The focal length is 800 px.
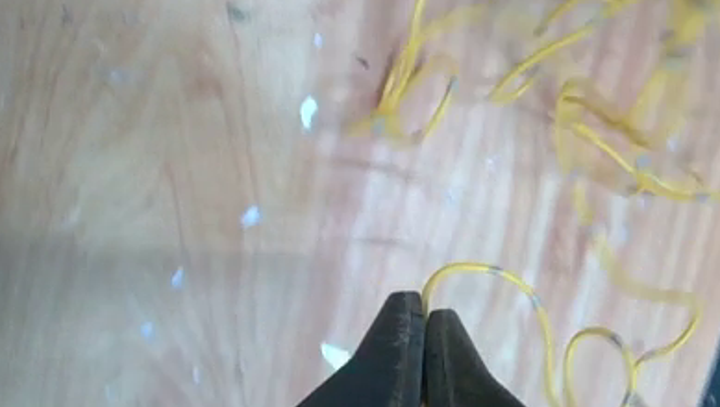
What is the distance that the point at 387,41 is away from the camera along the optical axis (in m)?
0.18

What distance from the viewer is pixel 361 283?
0.637 feet

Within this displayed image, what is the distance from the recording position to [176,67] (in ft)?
0.55

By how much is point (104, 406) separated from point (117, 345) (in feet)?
0.05

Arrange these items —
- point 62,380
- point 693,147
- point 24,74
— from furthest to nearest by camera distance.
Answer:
point 693,147, point 62,380, point 24,74

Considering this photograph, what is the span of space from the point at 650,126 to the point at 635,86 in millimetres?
12

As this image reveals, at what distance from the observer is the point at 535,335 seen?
8.43 inches

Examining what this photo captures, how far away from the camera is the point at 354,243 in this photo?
190 millimetres

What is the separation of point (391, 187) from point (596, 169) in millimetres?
55

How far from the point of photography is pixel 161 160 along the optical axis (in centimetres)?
17.2

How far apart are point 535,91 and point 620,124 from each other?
0.089ft

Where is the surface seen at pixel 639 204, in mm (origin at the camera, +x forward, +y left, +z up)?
(209, -75, 0)

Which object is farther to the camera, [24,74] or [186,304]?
[186,304]

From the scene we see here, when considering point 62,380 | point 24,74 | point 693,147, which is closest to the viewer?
point 24,74

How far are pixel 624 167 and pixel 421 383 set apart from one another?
0.407 ft

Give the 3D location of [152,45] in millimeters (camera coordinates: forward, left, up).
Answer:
(164, 41, 32)

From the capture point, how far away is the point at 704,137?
0.21 metres

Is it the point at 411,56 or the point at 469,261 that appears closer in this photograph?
the point at 411,56

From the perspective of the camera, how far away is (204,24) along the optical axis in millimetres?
166

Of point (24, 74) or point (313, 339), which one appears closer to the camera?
point (24, 74)

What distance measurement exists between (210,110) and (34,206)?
0.04 m

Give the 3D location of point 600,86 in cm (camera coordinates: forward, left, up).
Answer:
(19.4, -6.0, 2.9)

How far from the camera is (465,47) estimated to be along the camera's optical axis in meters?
0.18
